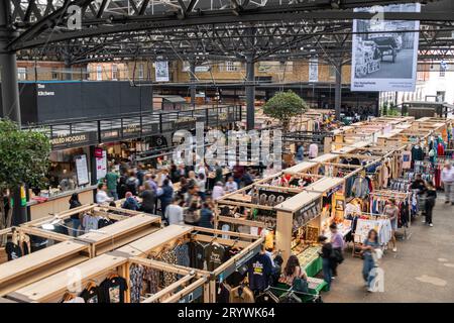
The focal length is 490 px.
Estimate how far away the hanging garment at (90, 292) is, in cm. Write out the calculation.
Edge pixels: (91, 281), (91, 303)
Actual size ~ 25.2 cm
Apparent size = 303 - 281 = 22 px
Distance from the camera = focal length * actual size / apparent size = 490 * 25.2 / 22 = 561.3 cm
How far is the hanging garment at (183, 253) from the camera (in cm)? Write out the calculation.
Edge pixels: (183, 243), (185, 266)
Actual size ~ 34.6 cm
Apparent size = sqrt((185 - 183)**2 + (266 - 243)**2) = 23 px
Distance from the camera = focal length * actual size / apparent size = 490 * 34.6 / 23 = 737.1 cm
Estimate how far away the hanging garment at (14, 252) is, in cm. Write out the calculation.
Edge pixels: (10, 241), (10, 260)
Actual size ~ 29.2 cm
Apparent size = 260 - 241 = 19 px
Distance from the camera = focal length * actual size / apparent size = 490 * 29.2 / 19 = 753.1 cm
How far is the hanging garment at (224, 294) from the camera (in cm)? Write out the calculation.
Edge pixels: (223, 282), (223, 303)
Actual size ~ 25.6 cm
Apparent size = 303 - 282 = 21 px
Distance from the camera = focal length * actual size / apparent size = 490 * 25.6 / 21 = 597.3 cm
